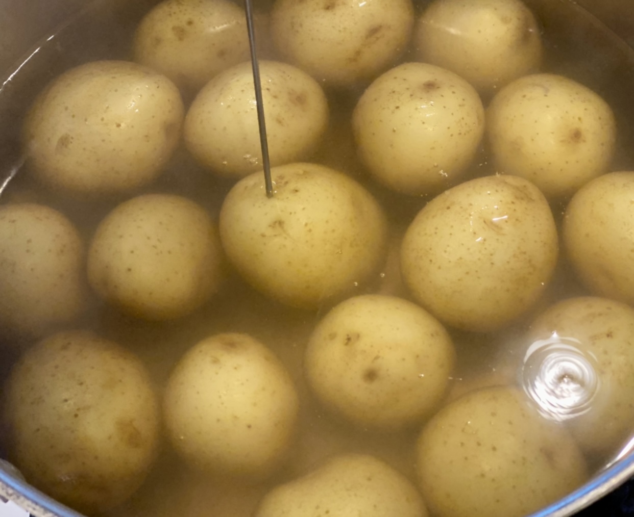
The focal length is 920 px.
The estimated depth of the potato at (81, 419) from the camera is 30.9 cm.
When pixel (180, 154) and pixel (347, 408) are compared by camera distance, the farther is pixel (180, 154).
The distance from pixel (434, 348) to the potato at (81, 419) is 12.4 cm.
